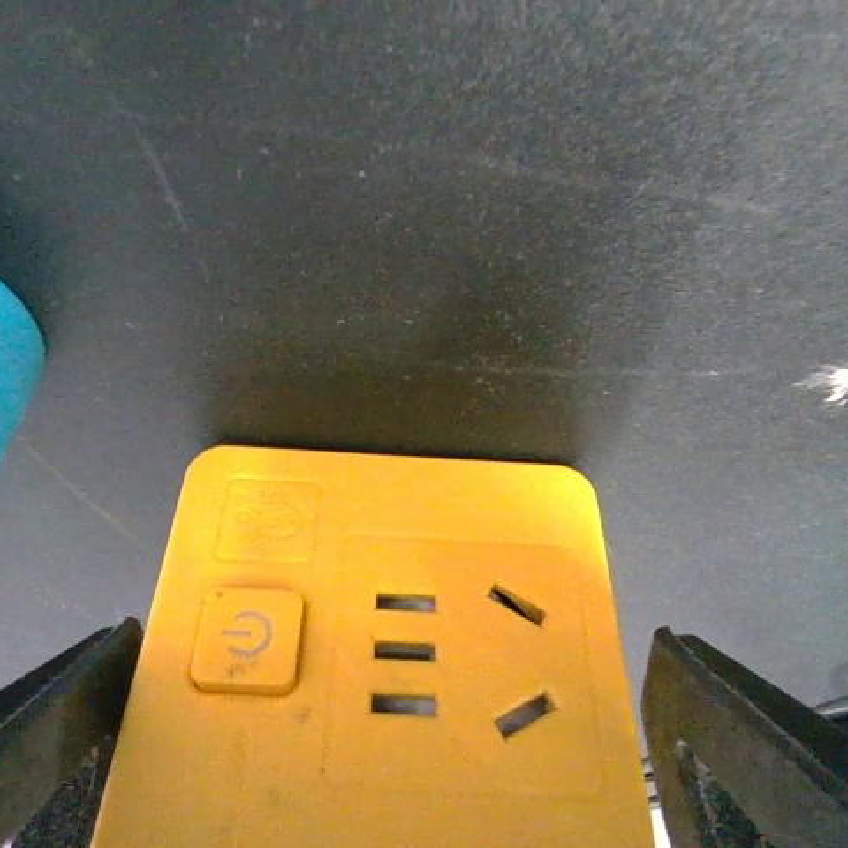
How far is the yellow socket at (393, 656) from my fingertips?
1.5 centimetres

